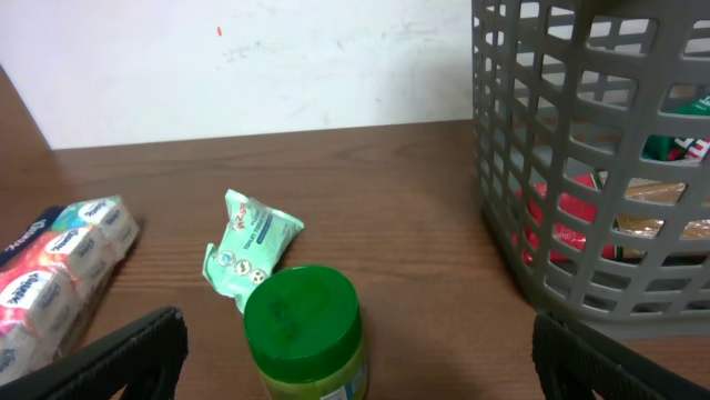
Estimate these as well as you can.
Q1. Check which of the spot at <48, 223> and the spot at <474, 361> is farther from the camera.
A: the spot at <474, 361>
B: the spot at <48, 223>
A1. B

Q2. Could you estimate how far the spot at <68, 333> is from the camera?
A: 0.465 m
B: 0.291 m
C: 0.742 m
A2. B

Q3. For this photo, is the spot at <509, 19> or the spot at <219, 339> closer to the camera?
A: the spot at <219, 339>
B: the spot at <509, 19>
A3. B

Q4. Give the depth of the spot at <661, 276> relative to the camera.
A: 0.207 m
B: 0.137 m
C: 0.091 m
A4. A

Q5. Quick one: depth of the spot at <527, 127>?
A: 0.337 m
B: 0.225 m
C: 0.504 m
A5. B

